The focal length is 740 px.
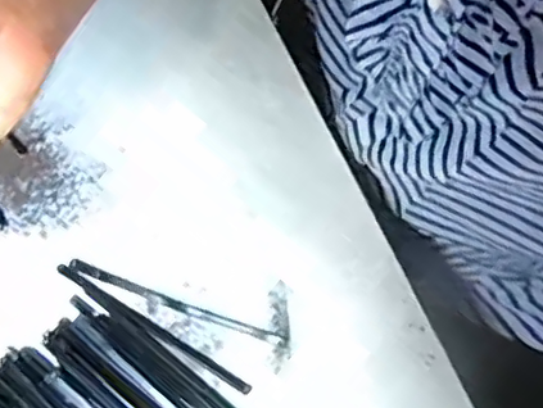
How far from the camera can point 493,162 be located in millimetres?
282

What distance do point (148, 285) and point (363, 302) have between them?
0.316ft

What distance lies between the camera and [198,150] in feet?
1.13

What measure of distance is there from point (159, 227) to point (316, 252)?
72 mm

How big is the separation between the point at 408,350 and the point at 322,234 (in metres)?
0.07

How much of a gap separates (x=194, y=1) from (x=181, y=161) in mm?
86

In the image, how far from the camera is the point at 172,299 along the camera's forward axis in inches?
12.58

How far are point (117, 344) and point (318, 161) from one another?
0.413 ft

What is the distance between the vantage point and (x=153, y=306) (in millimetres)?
320

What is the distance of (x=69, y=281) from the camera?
0.32 metres

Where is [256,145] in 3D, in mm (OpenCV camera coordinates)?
(-7, -28, 350)

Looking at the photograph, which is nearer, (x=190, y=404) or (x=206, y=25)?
(x=190, y=404)

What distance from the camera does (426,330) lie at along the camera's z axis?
0.33m

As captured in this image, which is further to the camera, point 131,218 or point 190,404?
point 131,218

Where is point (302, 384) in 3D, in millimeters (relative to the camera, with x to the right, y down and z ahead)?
(13, 77, 313)

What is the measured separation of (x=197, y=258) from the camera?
330 mm

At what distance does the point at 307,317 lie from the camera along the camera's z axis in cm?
32.3

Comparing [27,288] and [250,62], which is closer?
[27,288]

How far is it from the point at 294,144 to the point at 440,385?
0.13m

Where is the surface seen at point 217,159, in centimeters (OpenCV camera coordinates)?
(-2.5, -2.1, 34.5)

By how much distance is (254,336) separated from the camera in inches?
12.57
